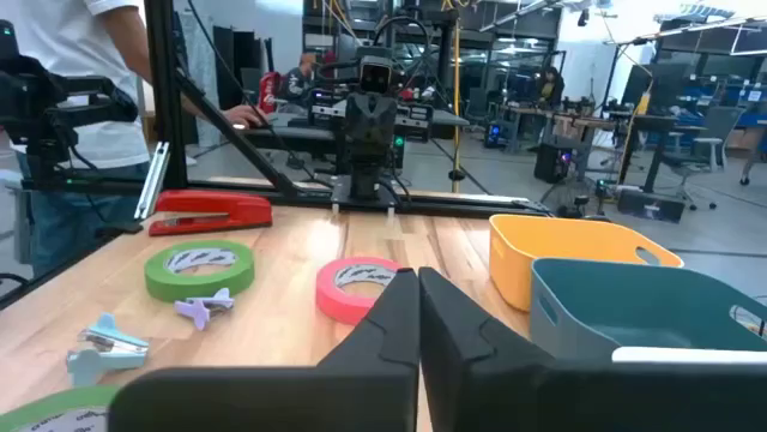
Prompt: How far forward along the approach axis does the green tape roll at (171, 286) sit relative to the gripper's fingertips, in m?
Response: 0.266

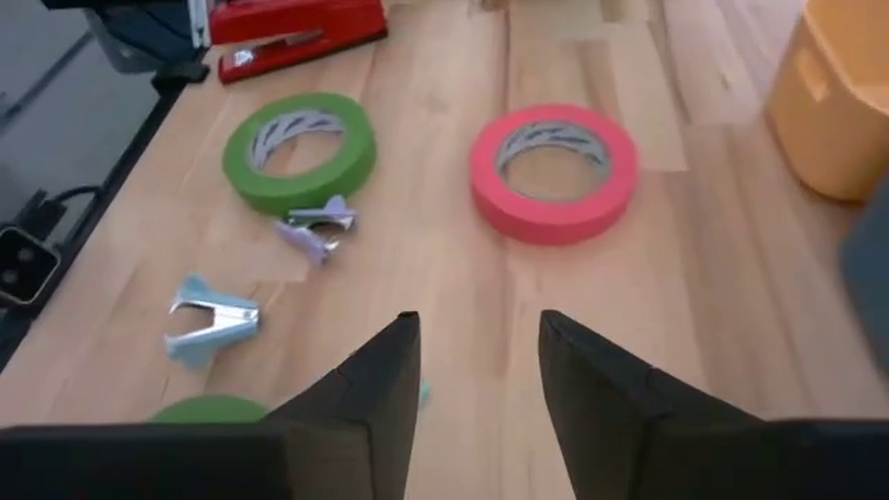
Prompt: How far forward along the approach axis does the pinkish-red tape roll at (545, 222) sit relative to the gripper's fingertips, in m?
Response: 0.185

